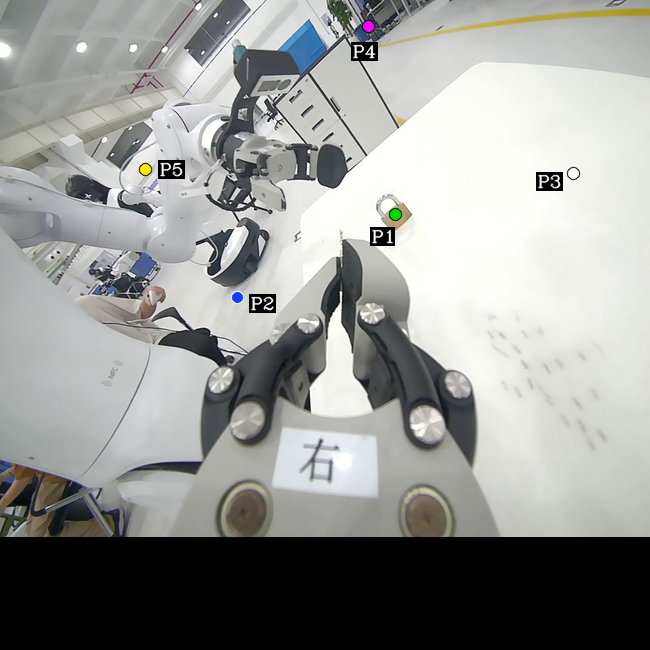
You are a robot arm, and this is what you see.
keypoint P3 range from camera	0.9 ft
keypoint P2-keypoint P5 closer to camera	keypoint P2
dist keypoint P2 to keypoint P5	15.4 ft
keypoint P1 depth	1.3 ft
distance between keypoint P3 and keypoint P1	0.7 ft
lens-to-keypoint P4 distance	14.5 ft
